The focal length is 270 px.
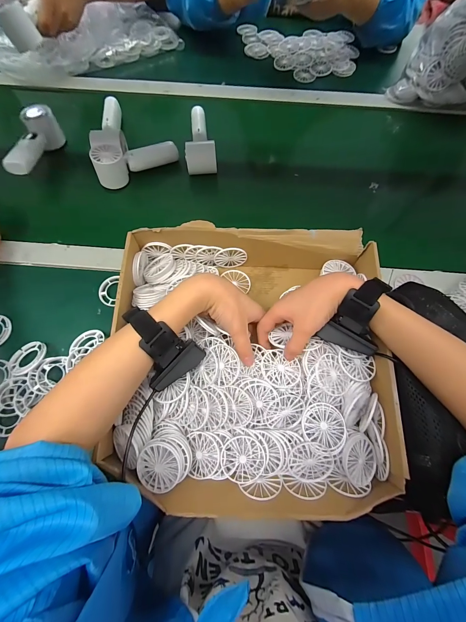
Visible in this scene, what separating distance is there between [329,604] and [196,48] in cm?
101.4

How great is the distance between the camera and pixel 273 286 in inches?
17.06

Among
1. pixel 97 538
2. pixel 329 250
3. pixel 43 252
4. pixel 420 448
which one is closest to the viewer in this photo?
pixel 97 538

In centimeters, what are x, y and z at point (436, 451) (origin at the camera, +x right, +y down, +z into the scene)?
(21.0, 14.5, 27.9)

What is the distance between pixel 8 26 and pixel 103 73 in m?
0.21

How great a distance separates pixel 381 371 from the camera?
0.33 m

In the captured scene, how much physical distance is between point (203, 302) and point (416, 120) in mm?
728

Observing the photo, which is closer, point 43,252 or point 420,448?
point 420,448

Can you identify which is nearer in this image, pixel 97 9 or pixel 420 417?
pixel 420 417

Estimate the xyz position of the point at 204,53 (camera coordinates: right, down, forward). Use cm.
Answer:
(-7.2, -64.2, 67.3)

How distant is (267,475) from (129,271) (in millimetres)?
312

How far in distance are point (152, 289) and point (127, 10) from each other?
0.84 meters

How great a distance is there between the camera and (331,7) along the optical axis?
0.56 meters

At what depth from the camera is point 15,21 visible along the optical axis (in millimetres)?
480

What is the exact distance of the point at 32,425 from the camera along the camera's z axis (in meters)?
0.24

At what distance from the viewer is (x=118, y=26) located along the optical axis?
2.182 ft

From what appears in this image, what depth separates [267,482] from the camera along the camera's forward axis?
0.31 m

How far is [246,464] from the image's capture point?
310 mm

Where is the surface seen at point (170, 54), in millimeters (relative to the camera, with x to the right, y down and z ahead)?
(-155, -637, 669)

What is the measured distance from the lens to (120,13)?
0.68 m

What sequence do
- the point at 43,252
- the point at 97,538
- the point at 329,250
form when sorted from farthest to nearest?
the point at 43,252 > the point at 329,250 > the point at 97,538

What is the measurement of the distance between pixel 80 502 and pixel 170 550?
0.831 ft

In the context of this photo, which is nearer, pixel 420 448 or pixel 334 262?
pixel 420 448
